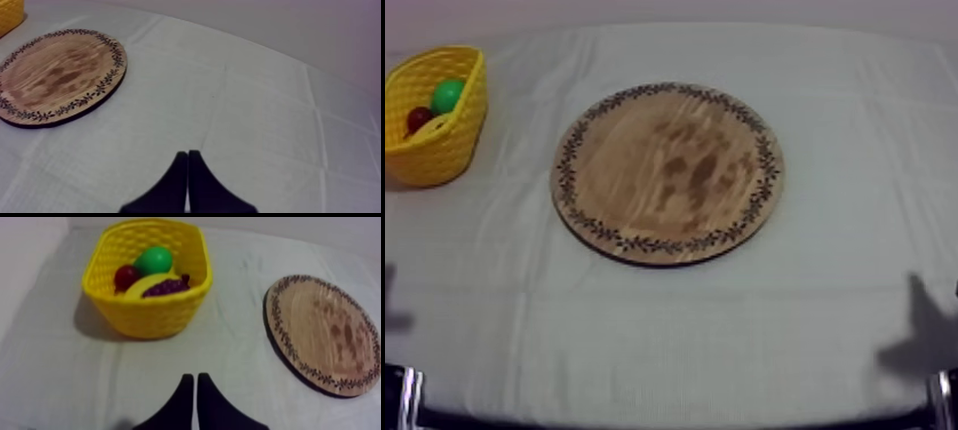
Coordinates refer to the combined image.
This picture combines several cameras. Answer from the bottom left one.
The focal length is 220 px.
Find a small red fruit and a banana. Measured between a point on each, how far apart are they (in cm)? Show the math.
Small red fruit: pixel (125, 275), depth: about 38.4 cm
Banana: pixel (148, 281), depth: about 35.4 cm
Gap across the image: about 5.2 cm
Depth gap = 38.4 - 35.4 = 3.0 cm
Straight-line distance = sqrt(gap across the image^2 + depth gap^2) = sqrt(5.2^2 + 3.0^2) = 6.0 cm
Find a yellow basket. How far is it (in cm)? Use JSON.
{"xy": [153, 316], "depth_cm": 29.3}
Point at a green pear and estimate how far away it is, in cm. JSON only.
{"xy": [153, 259], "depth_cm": 39.5}
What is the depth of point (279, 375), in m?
0.325
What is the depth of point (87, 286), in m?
0.270
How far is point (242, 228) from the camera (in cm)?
60.5
